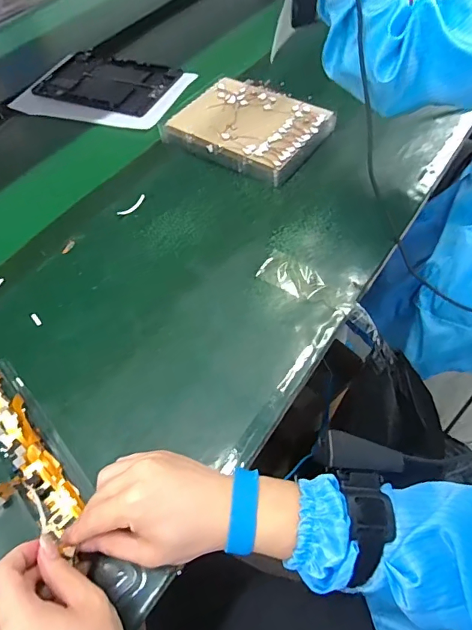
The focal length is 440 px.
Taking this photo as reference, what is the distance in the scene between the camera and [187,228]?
0.571m

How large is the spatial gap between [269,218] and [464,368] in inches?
18.93

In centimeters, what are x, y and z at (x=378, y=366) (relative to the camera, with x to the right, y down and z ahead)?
(15.9, 5.8, 49.4)

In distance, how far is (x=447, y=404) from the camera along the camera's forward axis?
4.128 ft

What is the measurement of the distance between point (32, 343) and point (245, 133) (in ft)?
1.336

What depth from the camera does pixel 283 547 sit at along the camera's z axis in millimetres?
326

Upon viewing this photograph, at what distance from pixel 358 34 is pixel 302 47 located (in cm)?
31.6

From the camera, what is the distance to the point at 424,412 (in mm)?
567

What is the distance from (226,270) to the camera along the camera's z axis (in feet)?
1.721

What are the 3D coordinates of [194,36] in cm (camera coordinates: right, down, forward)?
(-10.4, -70.4, 112.4)

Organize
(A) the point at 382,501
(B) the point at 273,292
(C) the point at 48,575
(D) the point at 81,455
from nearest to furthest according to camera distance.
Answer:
(C) the point at 48,575 < (A) the point at 382,501 < (D) the point at 81,455 < (B) the point at 273,292

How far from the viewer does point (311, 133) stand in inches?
24.89

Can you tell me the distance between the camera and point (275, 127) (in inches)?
25.24

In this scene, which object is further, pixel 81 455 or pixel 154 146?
pixel 154 146

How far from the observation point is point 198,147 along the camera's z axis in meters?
0.655

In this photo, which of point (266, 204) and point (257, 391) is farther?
point (266, 204)

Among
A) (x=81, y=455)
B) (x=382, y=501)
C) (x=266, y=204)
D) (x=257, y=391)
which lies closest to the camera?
(x=382, y=501)

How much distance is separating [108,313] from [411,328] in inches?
21.02

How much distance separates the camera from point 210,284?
0.514 metres

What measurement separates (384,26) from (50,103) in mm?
590

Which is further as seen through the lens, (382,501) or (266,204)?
(266,204)

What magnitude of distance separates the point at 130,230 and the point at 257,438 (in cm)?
32.0

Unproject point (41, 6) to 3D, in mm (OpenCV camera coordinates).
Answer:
(-563, -889, 1280)
